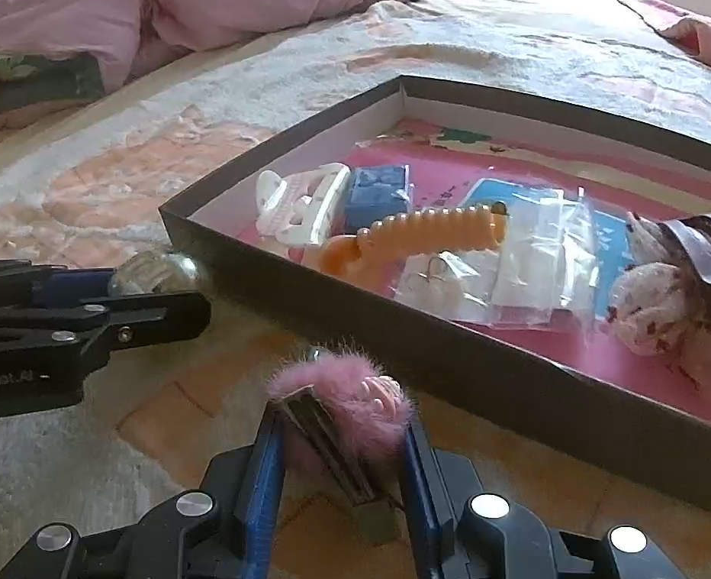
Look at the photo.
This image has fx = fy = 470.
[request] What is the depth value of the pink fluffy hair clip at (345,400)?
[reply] 10.4 centimetres
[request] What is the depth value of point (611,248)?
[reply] 20.6 centimetres
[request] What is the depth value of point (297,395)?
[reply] 10.6 centimetres
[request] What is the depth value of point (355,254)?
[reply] 19.1 centimetres
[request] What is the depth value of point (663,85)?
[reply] 41.0 centimetres
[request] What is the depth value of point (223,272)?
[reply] 19.0 centimetres
